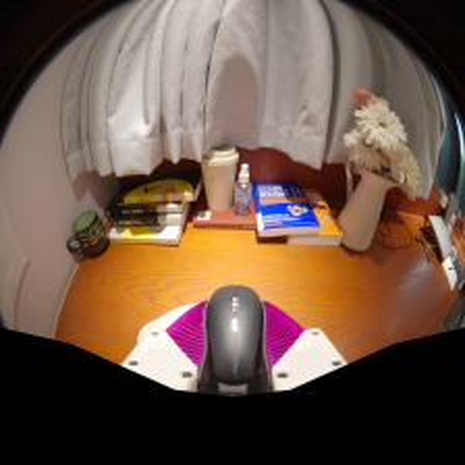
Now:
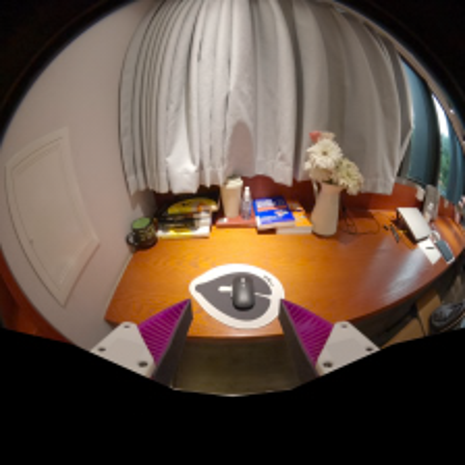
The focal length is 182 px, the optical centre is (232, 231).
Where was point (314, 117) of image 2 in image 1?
[355, 75]
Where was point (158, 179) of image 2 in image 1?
[96, 154]
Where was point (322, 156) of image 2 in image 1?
[381, 128]
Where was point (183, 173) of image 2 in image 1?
[129, 140]
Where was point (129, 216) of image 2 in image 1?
[73, 210]
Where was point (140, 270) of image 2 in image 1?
[83, 293]
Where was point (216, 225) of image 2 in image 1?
[194, 223]
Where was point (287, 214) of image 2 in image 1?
[307, 214]
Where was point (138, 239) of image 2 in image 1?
[81, 244]
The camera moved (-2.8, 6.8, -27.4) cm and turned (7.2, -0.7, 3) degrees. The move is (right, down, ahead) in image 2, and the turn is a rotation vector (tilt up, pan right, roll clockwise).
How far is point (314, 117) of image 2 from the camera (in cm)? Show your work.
Match in image 1: (355, 75)
Lens distortion: too large to triangulate
Depth ≈ 51.8 cm
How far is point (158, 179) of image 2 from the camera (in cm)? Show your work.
Match in image 1: (96, 154)
Lens distortion: too large to triangulate
Depth ≈ 55.4 cm
